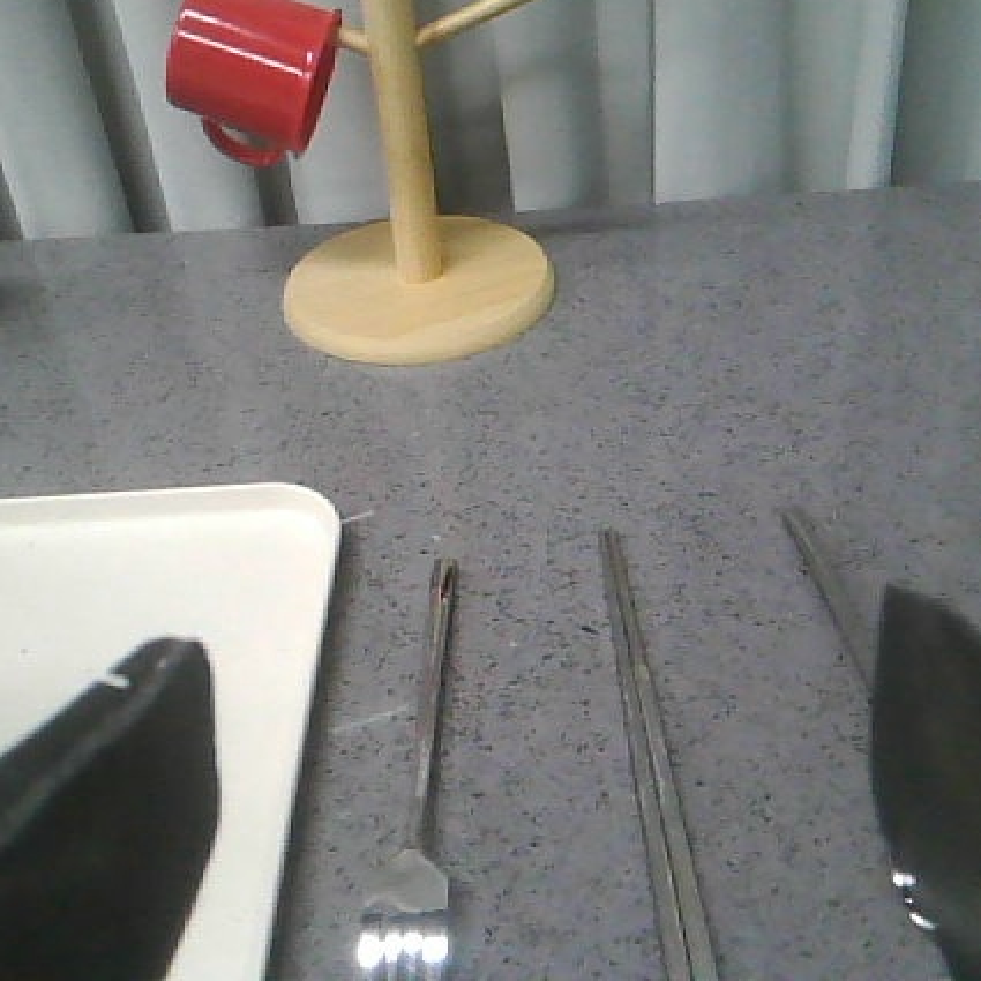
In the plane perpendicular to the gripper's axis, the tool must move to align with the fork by 4.0 cm to the left and 18.4 cm down.
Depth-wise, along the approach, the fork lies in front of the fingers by 15.8 cm.
